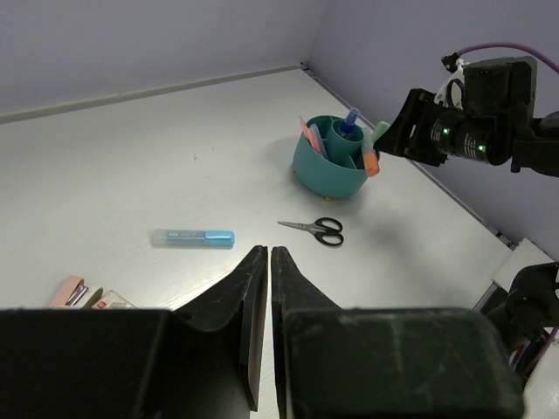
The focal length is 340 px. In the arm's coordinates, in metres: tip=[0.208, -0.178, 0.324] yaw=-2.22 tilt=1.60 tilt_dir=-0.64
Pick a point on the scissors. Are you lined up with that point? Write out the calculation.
Scissors: at (320, 230)
Where the gripper would land, going straight down: (201, 406)
Error right in the picture ≈ 0.163 m
Error up in the picture ≈ 0.280 m
Picture right, in the arm's axes = (cos(yaw), sin(yaw)) = (cos(-2.22), sin(-2.22)) = (-0.605, -0.797)
Picture up, in the arm's axes = (-sin(yaw), cos(yaw)) = (0.797, -0.605)
Move = error right · picture right + error up · picture up = 0.163 · (-0.605, -0.797) + 0.280 · (0.797, -0.605) = (0.125, -0.299) m
Goal = tip + move = (0.208, -0.178) + (0.125, -0.299) = (0.333, -0.477) m
Length of the move = √(0.125² + (-0.299)²) = 0.324 m
Lined up (within 0.02 m)? 0.324 ≥ 0.02, so no
